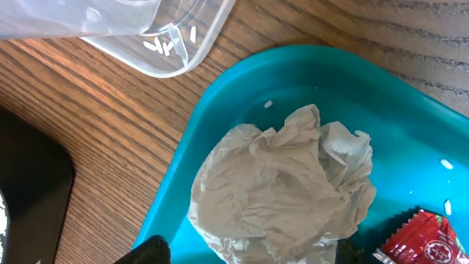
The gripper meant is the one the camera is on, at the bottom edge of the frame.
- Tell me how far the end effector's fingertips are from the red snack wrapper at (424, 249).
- I'd put it at 71 millimetres.
